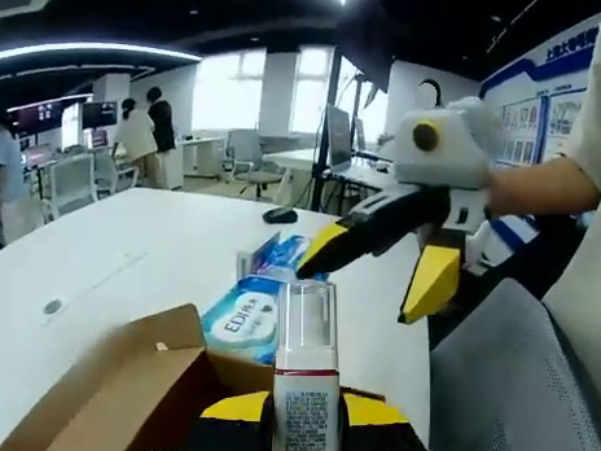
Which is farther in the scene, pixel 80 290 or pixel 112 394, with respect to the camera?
pixel 80 290

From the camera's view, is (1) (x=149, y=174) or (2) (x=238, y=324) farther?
(1) (x=149, y=174)

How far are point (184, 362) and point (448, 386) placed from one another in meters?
0.31

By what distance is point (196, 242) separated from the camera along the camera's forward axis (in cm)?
59.4

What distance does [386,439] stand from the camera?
0.201 ft

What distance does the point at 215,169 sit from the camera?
4434 millimetres

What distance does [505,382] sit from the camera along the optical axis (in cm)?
19.3

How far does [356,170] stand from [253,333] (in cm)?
94.7

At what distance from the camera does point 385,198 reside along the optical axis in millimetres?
214

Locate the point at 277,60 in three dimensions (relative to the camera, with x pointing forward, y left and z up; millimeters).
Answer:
(4260, 413, 3000)

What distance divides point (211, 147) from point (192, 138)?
0.54 metres

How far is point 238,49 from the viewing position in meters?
4.33

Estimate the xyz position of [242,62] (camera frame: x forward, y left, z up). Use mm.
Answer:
(4394, 1067, 3091)

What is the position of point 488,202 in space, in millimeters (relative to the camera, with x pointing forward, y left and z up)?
(173, -143, 23)

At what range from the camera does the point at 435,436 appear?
0.22 metres

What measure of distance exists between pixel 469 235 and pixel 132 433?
25.6 centimetres

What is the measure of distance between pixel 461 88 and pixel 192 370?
480.3cm

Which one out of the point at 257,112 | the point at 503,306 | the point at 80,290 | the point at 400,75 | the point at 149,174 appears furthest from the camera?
the point at 257,112

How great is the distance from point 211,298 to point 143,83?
6.52 metres

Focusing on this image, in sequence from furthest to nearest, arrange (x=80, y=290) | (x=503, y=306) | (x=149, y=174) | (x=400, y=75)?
(x=400, y=75), (x=149, y=174), (x=80, y=290), (x=503, y=306)

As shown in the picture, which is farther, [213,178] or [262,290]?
[213,178]

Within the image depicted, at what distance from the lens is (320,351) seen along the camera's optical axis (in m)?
0.10

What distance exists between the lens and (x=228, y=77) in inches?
178.43
